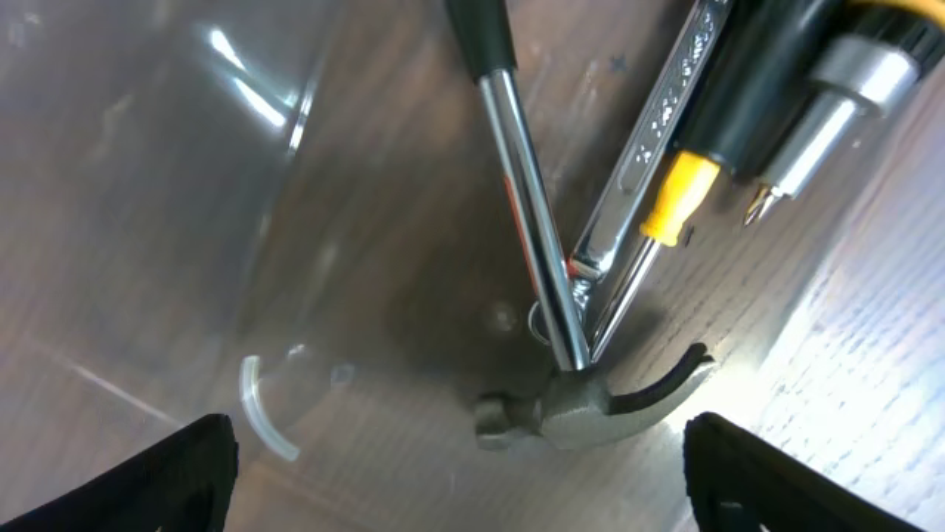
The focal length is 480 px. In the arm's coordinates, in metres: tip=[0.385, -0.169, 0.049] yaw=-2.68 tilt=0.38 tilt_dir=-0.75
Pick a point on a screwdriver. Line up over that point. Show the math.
Screwdriver: at (888, 49)
Where the gripper would land: (498, 355)
Error right in the picture ≈ 0.086 m
Error up in the picture ≈ 0.081 m
Picture right, in the arm's axes = (cos(yaw), sin(yaw)) = (cos(-2.68), sin(-2.68)) = (-0.895, -0.445)
Picture up, in the arm's axes = (-sin(yaw), cos(yaw)) = (0.445, -0.895)
Move = error right × picture right + error up × picture up = 0.086 × (-0.895, -0.445) + 0.081 × (0.445, -0.895) = (-0.041, -0.111) m
New position = tip + move = (0.385, -0.169) + (-0.041, -0.111) = (0.344, -0.280) m
Length of the move = √((-0.041)² + (-0.111)²) = 0.118 m
Already lined up (within 0.02 m)? 0.118 ≥ 0.02, so no
